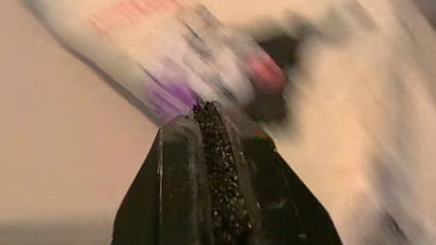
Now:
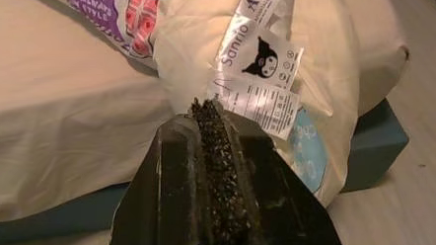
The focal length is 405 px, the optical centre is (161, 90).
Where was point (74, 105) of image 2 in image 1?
hidden
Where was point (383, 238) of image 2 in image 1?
out of view
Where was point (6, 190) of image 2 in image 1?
out of view
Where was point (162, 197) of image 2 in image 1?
on the gripper
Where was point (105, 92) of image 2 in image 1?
hidden
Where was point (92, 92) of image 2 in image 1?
hidden
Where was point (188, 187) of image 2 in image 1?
on the gripper
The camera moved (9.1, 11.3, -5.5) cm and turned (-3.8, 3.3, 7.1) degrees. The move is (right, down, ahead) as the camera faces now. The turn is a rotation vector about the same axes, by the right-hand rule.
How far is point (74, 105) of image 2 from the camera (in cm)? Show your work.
Same point in image 1: hidden, so can't triangulate
Estimated depth ≈ 54.8 cm
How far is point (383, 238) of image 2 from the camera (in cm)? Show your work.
Same point in image 1: out of view, so can't triangulate
Estimated depth ≈ 79.4 cm
